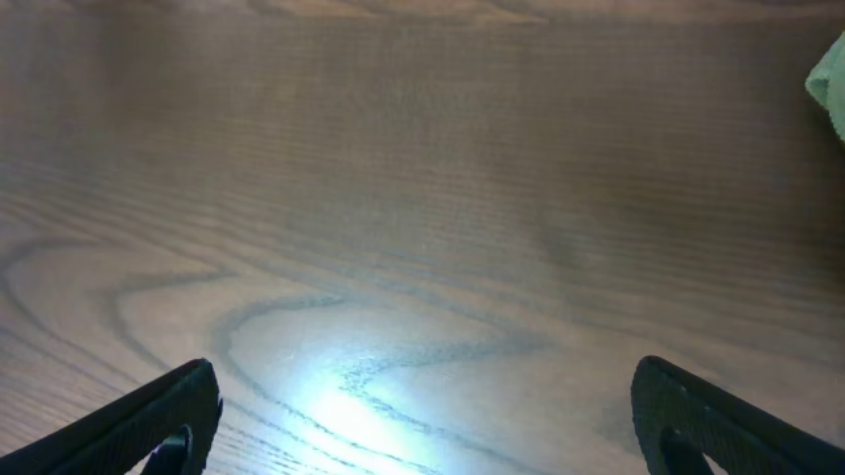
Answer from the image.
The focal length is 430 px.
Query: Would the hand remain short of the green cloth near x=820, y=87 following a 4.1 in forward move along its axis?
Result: yes
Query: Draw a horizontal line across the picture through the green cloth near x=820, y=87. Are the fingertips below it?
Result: yes
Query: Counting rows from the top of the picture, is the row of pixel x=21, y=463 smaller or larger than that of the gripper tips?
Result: larger
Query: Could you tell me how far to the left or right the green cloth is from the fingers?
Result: 7.6 in to the right
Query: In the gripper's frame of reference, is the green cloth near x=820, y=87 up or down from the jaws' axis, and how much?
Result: 2.0 in up
